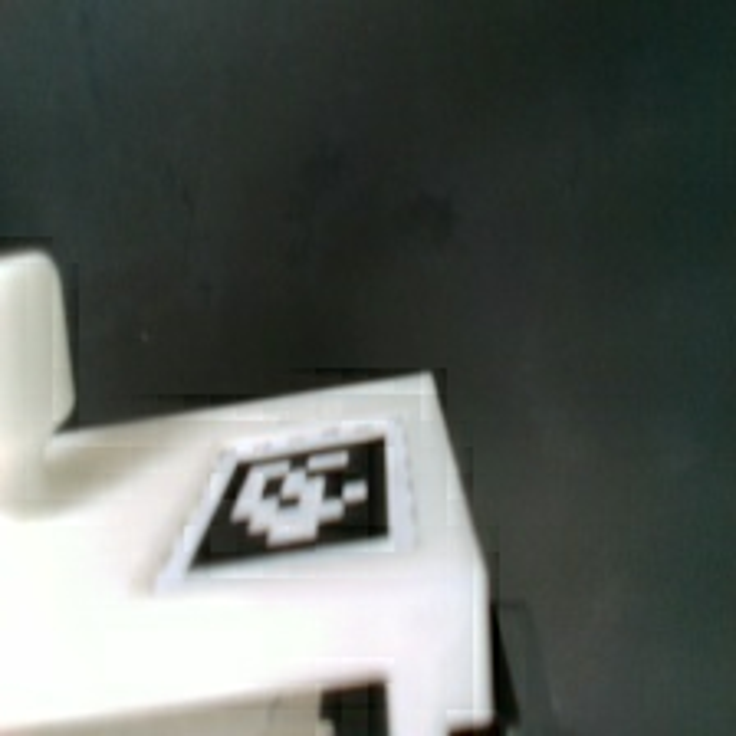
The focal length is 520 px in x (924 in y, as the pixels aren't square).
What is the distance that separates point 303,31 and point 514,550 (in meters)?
0.09

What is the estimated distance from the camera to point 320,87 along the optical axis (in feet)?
0.40

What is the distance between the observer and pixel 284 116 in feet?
0.41

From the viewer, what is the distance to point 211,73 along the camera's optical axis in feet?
0.40

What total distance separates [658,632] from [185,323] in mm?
135

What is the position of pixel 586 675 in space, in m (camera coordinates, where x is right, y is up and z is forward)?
(0.059, -0.049, 0.145)

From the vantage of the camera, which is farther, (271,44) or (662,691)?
(662,691)

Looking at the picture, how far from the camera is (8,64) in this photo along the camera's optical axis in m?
0.12

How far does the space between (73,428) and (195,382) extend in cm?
3.3

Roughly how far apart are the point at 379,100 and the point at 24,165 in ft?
0.28

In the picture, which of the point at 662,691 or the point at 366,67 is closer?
the point at 366,67

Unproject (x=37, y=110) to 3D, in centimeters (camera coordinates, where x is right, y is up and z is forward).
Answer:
(-8.0, 3.4, 12.4)

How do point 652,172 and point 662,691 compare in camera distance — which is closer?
point 652,172

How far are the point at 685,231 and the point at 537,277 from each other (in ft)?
0.12

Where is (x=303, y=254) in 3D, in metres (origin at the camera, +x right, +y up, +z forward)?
(-0.017, 0.015, 0.129)

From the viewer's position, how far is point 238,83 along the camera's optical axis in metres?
0.12

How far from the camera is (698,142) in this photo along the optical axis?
125 mm

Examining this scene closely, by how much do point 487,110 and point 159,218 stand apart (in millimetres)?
81

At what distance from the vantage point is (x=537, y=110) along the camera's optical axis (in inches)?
4.88

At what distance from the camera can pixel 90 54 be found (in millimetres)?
122

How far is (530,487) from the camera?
0.14m
